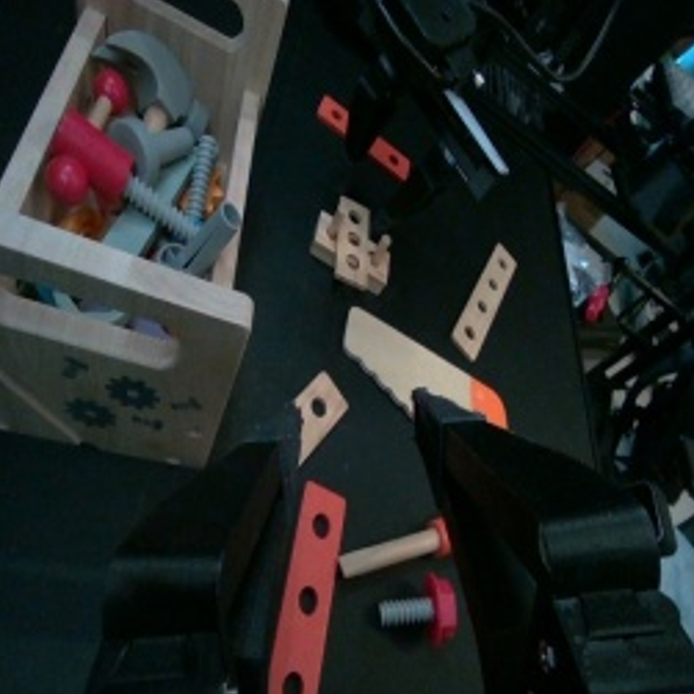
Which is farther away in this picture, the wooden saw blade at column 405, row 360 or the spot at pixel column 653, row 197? spot at pixel column 653, row 197
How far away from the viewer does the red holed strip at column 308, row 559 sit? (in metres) 0.265
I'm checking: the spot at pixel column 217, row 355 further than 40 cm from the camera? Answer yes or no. No.
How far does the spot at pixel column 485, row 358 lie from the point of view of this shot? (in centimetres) 41.5
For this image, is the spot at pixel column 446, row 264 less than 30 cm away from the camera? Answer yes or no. No.
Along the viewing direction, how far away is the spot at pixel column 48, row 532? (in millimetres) 221
